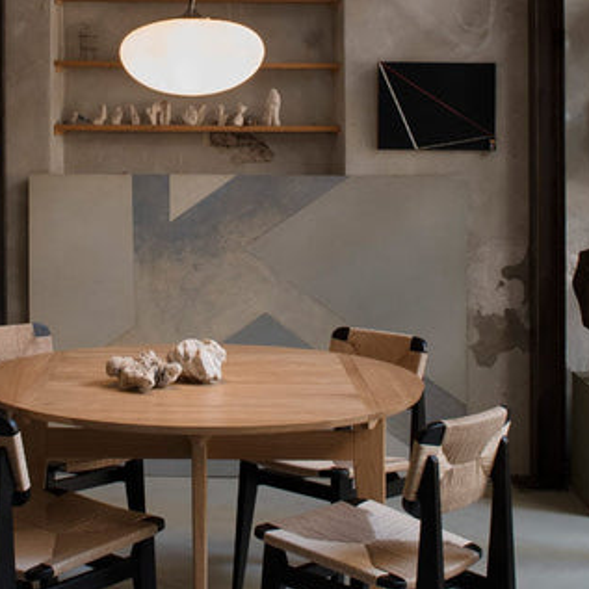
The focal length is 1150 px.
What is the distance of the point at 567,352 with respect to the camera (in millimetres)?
4954

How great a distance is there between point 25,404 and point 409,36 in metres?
2.66

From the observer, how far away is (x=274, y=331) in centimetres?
484

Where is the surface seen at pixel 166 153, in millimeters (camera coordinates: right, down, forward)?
(-562, -619, 4995)

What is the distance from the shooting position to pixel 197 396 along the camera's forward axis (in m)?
2.95

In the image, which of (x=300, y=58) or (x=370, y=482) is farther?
(x=300, y=58)

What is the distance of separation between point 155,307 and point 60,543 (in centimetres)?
214

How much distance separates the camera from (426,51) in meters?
4.81

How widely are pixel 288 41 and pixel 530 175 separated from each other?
1193 mm

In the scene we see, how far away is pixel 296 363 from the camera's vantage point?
342cm

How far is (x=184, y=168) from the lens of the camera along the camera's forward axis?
197 inches

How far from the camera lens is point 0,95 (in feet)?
15.3

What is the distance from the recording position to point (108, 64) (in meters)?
4.74

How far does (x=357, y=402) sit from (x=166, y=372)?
0.54 m

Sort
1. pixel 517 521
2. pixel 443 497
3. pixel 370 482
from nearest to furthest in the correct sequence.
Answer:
pixel 443 497 < pixel 370 482 < pixel 517 521

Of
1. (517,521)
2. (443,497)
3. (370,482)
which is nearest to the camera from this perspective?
(443,497)

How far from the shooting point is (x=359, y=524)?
290cm

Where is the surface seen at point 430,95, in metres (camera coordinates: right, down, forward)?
(0.56, -0.83, 4.81)

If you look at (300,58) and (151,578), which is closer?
(151,578)

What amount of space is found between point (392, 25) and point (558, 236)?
3.62ft

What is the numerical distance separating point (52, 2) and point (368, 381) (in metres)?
2.45

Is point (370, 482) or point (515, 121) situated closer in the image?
point (370, 482)

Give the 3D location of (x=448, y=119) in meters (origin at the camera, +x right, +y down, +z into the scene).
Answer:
(0.64, -0.73, 4.81)
